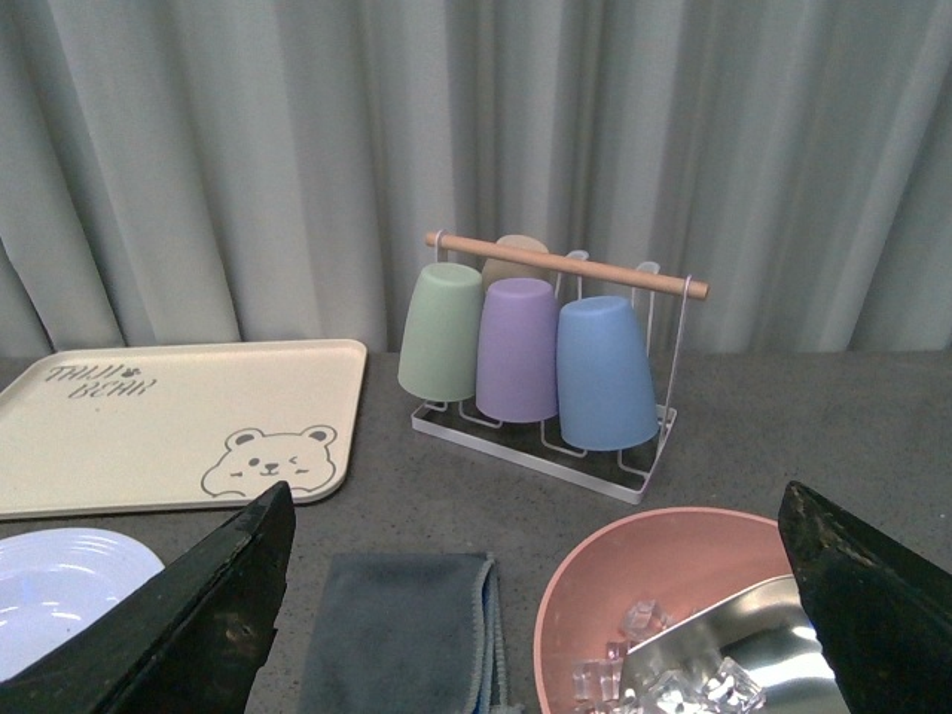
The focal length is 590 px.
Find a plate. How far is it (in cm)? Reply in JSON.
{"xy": [64, 576], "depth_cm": 42.6}
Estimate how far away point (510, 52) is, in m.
0.604
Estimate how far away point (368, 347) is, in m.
0.740
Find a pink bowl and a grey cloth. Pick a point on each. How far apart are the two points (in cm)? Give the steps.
Pink bowl: at (686, 558), depth ≈ 36.2 cm
Grey cloth: at (408, 631), depth ≈ 38.7 cm
Difference across the image ≈ 18.2 cm
Depth difference = 38.7 - 36.2 = 2.5 cm
Straight-line distance = √(difference across the image² + depth difference²) = √(18.2² + 2.5²) = 18.4 cm
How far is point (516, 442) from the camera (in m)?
0.562
